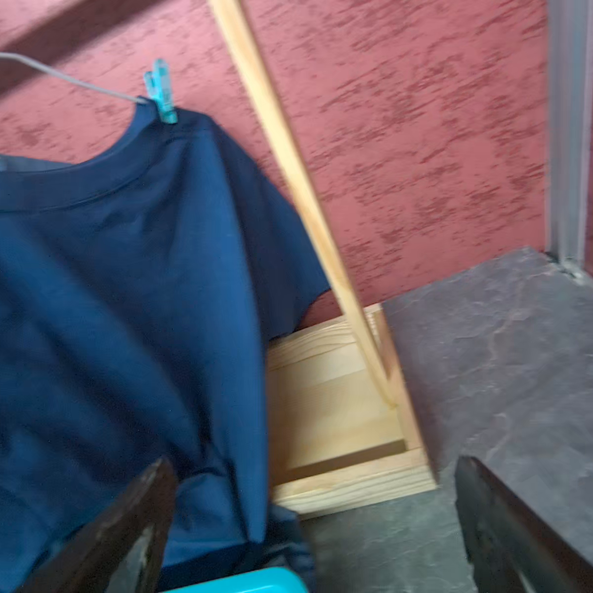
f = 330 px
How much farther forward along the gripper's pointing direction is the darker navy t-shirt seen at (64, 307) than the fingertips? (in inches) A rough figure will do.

6 in

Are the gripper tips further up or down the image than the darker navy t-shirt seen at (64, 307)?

down

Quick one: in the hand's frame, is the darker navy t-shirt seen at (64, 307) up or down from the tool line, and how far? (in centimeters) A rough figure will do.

down: 4 cm

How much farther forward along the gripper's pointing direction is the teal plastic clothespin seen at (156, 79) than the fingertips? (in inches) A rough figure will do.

12 in

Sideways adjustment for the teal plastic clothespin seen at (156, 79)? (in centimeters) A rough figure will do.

left: 16 cm

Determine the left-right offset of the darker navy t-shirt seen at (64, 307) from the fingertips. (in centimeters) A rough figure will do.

left: 19 cm

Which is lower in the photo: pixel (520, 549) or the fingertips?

pixel (520, 549)

